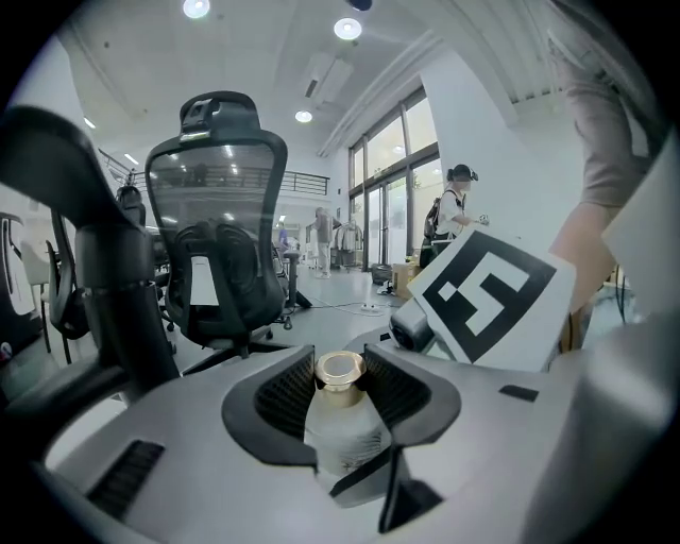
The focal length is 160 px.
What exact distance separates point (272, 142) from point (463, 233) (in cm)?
51.9

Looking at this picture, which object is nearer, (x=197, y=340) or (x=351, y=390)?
(x=351, y=390)

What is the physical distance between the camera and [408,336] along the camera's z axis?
8.4 centimetres

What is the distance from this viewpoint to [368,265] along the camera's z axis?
4592 mm

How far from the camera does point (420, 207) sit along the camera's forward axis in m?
2.940

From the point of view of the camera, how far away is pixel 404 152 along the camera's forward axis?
298.9 centimetres

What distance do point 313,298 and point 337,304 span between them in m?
0.387

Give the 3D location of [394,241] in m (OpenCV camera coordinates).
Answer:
(1.283, -0.690, 3.645)

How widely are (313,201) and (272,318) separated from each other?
5530mm

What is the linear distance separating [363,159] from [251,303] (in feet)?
17.027

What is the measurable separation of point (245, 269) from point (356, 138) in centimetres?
575.6

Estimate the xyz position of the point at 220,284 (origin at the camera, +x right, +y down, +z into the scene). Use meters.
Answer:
(-0.369, 0.041, 0.427)

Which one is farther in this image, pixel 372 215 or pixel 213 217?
pixel 372 215

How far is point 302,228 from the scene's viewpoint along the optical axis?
5.426 m

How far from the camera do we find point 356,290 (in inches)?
100.90

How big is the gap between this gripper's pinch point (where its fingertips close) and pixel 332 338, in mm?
1141

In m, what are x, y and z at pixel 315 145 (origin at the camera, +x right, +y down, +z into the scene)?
(-0.887, -4.420, 4.744)

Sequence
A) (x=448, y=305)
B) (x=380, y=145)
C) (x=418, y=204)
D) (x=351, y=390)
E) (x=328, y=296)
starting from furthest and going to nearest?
(x=380, y=145)
(x=418, y=204)
(x=328, y=296)
(x=351, y=390)
(x=448, y=305)

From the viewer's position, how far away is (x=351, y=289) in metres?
2.645

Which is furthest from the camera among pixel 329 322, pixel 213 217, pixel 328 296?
pixel 328 296

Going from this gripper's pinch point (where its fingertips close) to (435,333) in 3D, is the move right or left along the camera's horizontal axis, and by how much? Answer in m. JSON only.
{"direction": "right", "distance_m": 0.043}

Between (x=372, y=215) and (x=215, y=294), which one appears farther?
(x=372, y=215)

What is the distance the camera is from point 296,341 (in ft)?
3.545

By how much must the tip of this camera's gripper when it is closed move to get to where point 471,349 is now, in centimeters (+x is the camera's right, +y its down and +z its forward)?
(5.0, -1.8, -5.4)

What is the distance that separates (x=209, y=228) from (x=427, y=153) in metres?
3.598

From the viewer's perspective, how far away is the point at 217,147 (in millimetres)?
318

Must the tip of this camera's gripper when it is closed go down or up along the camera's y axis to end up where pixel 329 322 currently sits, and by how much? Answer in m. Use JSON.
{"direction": "down", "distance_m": 0.417}
